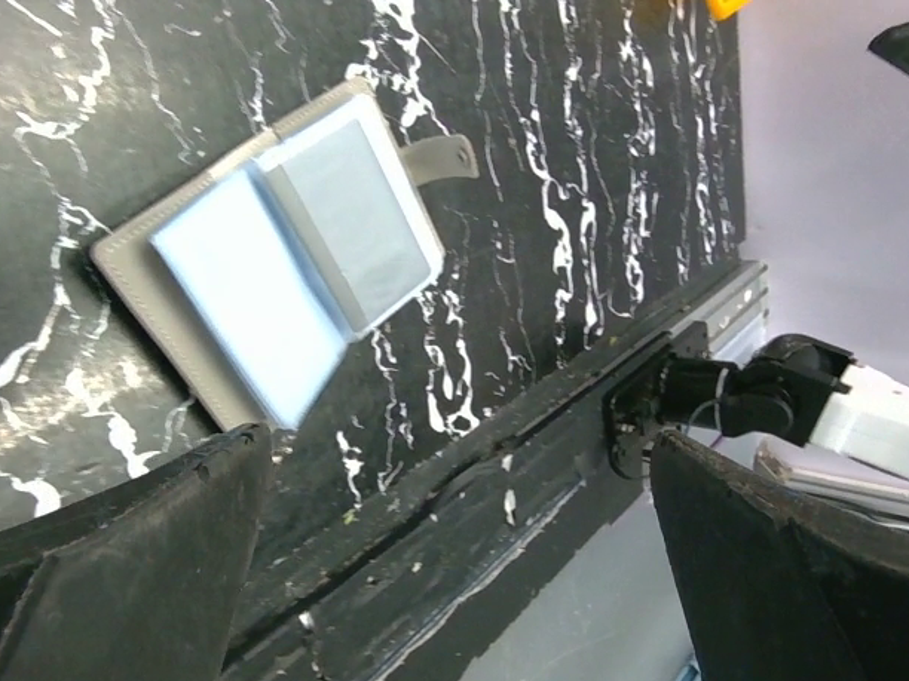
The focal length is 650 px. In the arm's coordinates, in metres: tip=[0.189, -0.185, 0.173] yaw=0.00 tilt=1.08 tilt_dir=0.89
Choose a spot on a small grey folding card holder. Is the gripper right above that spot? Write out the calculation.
Small grey folding card holder: pixel (259, 270)
Going straight down, the gripper lands at: (150, 372)
Gap right in the picture ≈ 0.037 m
Gap up in the picture ≈ 0.040 m
Picture right, in the arm's axes = (cos(yaw), sin(yaw)) = (cos(0.00), sin(0.00)) = (1.000, 0.000)
Picture up, in the arm's axes = (-sin(yaw), cos(yaw)) = (0.000, 1.000)
Move = gap right × picture right + gap up × picture up = 0.037 × (1.000, 0.000) + 0.040 × (0.000, 1.000) = (0.037, 0.040) m
New position = tip + move = (0.189, -0.185) + (0.037, 0.040) = (0.226, -0.145) m
Length of the move = √(0.037² + 0.040²) = 0.054 m
Lined up (within 0.02 m)? 0.054 ≥ 0.02, so no
